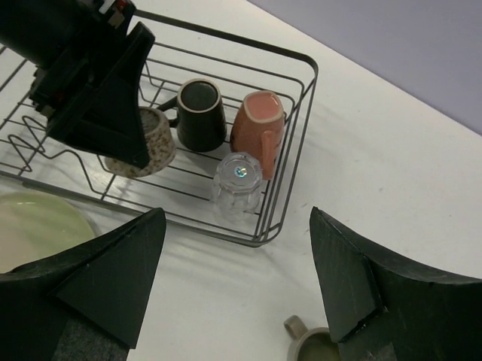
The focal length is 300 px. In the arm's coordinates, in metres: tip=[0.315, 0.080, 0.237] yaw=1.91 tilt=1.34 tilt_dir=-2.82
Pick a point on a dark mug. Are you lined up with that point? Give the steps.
Dark mug: pixel (199, 122)
Spot straight below the gripper: (226, 280)
Gap right in the picture ≈ -0.039 m
Gap up in the picture ≈ 0.163 m
Picture right, in the arm's axes = (cos(yaw), sin(yaw)) = (cos(1.91), sin(1.91)) = (-0.333, 0.943)
Picture up, in the arm's axes = (-sin(yaw), cos(yaw)) = (-0.943, -0.333)
Move = gap right × picture right + gap up × picture up = -0.039 × (-0.333, 0.943) + 0.163 × (-0.943, -0.333) = (-0.141, -0.091) m
Goal = tip + move = (0.315, 0.080) + (-0.141, -0.091) = (0.174, -0.011) m
Distance to move = √((-0.141)² + (-0.091)²) = 0.168 m
Lined up (within 0.02 m)? 0.168 ≥ 0.02, so no
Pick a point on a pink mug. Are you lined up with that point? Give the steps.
Pink mug: pixel (258, 127)
Spot straight below the gripper: (226, 280)
Gap right in the picture ≈ 0.028 m
Gap up in the picture ≈ 0.148 m
Picture right, in the arm's axes = (cos(yaw), sin(yaw)) = (cos(1.91), sin(1.91)) = (-0.333, 0.943)
Picture up, in the arm's axes = (-sin(yaw), cos(yaw)) = (-0.943, -0.333)
Move = gap right × picture right + gap up × picture up = 0.028 × (-0.333, 0.943) + 0.148 × (-0.943, -0.333) = (-0.149, -0.023) m
Goal = tip + move = (0.315, 0.080) + (-0.149, -0.023) = (0.166, 0.057) m
Distance to move = √((-0.149)² + (-0.023)²) = 0.151 m
Lined up (within 0.02 m)? 0.151 ≥ 0.02, so no
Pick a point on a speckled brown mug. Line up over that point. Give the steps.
Speckled brown mug: pixel (160, 141)
Spot straight below the gripper: (226, 280)
Gap right in the picture ≈ -0.070 m
Gap up in the picture ≈ 0.106 m
Picture right, in the arm's axes = (cos(yaw), sin(yaw)) = (cos(1.91), sin(1.91)) = (-0.333, 0.943)
Picture up, in the arm's axes = (-sin(yaw), cos(yaw)) = (-0.943, -0.333)
Move = gap right × picture right + gap up × picture up = -0.070 × (-0.333, 0.943) + 0.106 × (-0.943, -0.333) = (-0.077, -0.101) m
Goal = tip + move = (0.315, 0.080) + (-0.077, -0.101) = (0.238, -0.021) m
Distance to move = √((-0.077)² + (-0.101)²) = 0.127 m
Lined up before the move (within 0.02 m)? 0.127 ≥ 0.02, so no
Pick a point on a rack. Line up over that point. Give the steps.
Rack: pixel (243, 65)
Spot straight below the gripper: (226, 280)
Gap right in the picture ≈ 0.015 m
Gap up in the picture ≈ 0.348 m
Picture right, in the arm's axes = (cos(yaw), sin(yaw)) = (cos(1.91), sin(1.91)) = (-0.333, 0.943)
Picture up, in the arm's axes = (-sin(yaw), cos(yaw)) = (-0.943, -0.333)
Move = gap right × picture right + gap up × picture up = 0.015 × (-0.333, 0.943) + 0.348 × (-0.943, -0.333) = (-0.333, -0.102) m
Goal = tip + move = (0.315, 0.080) + (-0.333, -0.102) = (-0.018, -0.022) m
Distance to move = √((-0.333)² + (-0.102)²) = 0.348 m
Lined up before the move (within 0.02 m)? 0.348 ≥ 0.02, so no
